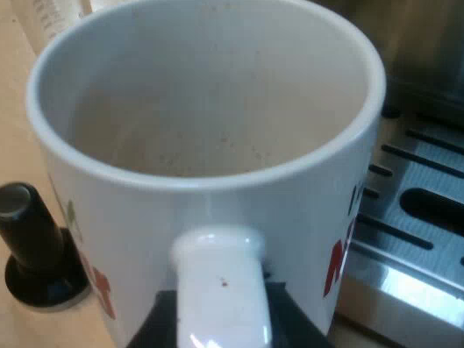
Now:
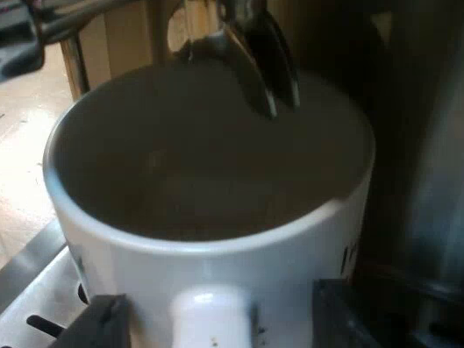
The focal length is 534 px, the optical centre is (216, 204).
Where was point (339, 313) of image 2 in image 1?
on the gripper
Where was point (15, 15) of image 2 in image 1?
out of view
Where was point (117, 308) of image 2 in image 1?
on the gripper
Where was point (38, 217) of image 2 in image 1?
hidden
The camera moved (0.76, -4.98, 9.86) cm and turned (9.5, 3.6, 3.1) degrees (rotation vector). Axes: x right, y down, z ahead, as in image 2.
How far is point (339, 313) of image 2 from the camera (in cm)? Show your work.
Match in image 1: it moves with the camera, so can't triangulate
Estimated depth ≈ 10.6 cm
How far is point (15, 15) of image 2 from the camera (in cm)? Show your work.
Match in image 1: out of view, so can't triangulate
Estimated depth ≈ 9.3 cm
